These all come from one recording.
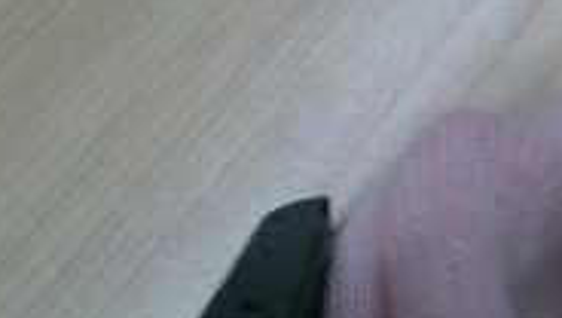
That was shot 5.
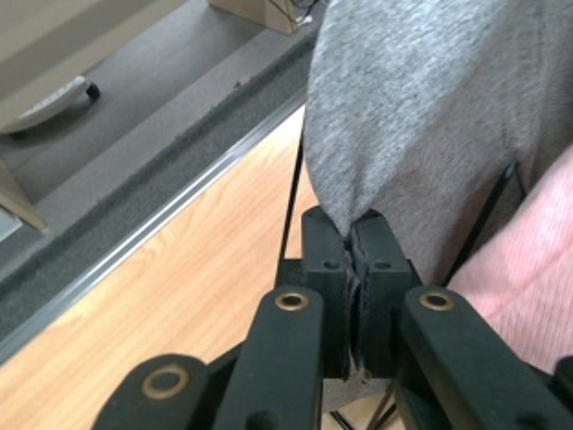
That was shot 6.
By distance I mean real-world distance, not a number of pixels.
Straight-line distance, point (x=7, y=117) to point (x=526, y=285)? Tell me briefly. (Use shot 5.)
They're about 0.099 metres apart.
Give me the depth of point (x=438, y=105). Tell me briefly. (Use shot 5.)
Somewhere near 0.123 metres.
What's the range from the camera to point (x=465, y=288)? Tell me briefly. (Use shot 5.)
Close to 0.084 metres.
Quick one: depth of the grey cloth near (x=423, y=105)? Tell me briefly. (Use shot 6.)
I'd estimate 0.092 metres.
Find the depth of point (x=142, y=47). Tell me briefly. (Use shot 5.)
It's 0.133 metres away.
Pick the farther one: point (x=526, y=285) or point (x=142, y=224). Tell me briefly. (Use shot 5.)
Point (x=142, y=224), by depth.
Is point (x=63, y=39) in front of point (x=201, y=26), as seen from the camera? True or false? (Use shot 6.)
true
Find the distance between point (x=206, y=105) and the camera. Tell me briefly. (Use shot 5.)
Depth: 0.130 metres.
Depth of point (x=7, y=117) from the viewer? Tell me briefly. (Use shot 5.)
The camera is 0.135 metres from point (x=7, y=117).
